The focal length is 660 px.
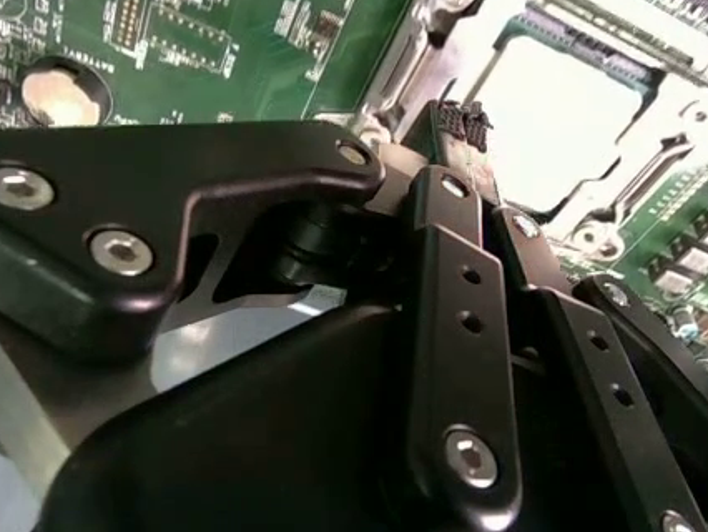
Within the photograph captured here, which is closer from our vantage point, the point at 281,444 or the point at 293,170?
the point at 281,444

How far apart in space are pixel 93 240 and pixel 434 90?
10.7 cm

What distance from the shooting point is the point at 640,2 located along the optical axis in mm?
145

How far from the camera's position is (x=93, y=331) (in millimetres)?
72

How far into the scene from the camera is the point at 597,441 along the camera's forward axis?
8.1cm

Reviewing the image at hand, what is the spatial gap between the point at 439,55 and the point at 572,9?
0.032 metres

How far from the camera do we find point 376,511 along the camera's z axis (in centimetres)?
6.7

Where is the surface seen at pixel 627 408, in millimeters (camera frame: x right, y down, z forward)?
(38, 20, 88)

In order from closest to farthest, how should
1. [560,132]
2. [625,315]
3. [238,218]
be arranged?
[238,218], [625,315], [560,132]

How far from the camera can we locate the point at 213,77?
0.173 metres

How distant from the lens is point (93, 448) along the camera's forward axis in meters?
0.062

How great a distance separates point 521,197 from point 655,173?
36 mm

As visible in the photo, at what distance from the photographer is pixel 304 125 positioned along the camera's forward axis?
118 mm

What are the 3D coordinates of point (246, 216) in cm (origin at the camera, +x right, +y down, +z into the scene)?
(-1.6, -0.7, 10.1)

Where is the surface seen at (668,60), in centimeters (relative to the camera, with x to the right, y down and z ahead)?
(7.5, -4.9, 15.3)

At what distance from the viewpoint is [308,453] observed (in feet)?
0.229

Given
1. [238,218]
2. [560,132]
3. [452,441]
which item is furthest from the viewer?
[560,132]

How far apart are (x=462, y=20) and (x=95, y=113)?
0.099m

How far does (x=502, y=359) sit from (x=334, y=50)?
106 mm

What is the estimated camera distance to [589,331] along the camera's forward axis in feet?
0.333

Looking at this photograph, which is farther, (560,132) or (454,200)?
(560,132)

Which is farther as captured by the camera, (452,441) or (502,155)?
(502,155)
